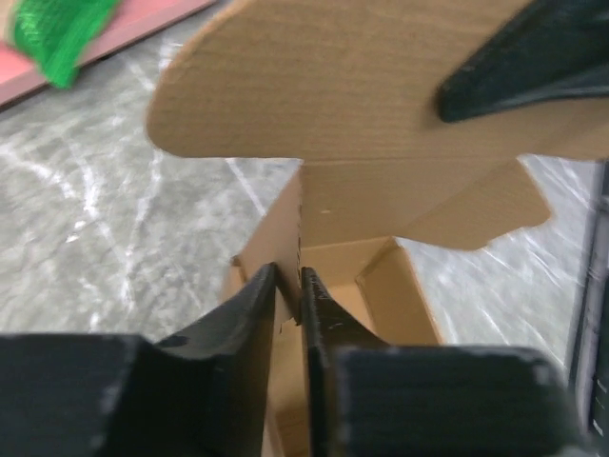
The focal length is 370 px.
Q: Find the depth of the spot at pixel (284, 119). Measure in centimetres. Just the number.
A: 9.7
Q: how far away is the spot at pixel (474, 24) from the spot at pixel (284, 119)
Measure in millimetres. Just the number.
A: 49
